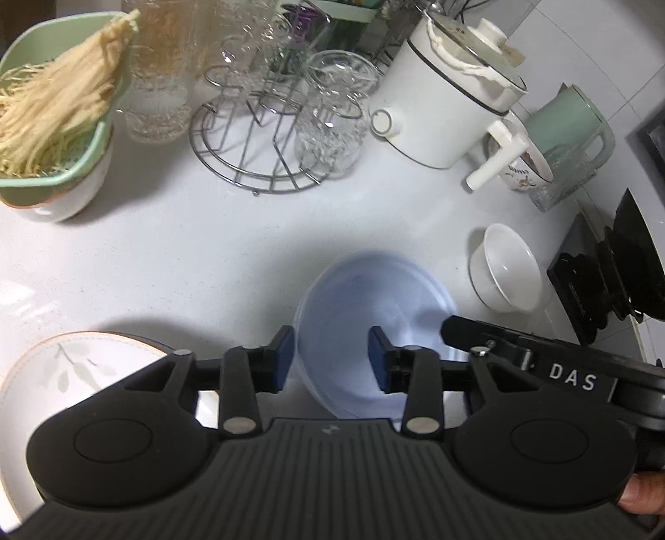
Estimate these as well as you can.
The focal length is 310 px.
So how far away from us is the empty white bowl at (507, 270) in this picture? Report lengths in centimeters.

About 37.9 cm

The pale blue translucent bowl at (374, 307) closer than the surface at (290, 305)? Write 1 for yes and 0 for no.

1

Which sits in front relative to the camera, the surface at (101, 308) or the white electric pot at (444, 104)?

The surface at (101, 308)

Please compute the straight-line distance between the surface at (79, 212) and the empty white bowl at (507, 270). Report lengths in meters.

About 0.498 m

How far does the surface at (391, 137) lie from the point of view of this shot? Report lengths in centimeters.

About 39.4 cm

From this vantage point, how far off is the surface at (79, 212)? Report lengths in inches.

About 8.1 in

